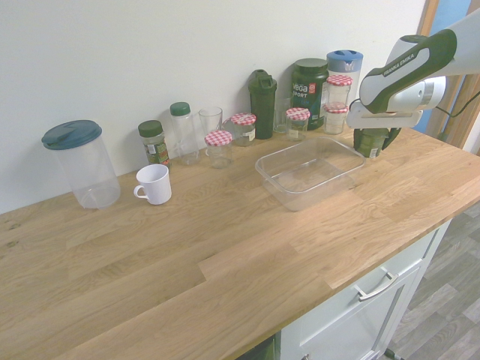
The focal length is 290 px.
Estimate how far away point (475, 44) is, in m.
0.435
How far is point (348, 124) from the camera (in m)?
0.835
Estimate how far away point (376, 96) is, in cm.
62.3
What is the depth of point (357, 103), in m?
0.797
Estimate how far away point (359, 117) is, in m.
0.815
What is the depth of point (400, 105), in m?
0.638
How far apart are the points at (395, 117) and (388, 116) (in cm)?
1.9
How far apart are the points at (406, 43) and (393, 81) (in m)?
0.152
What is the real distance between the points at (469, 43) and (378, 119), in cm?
38.3
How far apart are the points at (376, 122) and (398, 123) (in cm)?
6.2
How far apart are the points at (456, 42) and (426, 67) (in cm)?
5.2
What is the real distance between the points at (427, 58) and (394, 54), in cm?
21.7
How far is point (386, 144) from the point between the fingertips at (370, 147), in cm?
4.8
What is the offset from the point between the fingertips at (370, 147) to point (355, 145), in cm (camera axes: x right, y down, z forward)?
-5.2, -0.5, -1.6
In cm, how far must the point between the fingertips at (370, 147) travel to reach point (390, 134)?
7.2
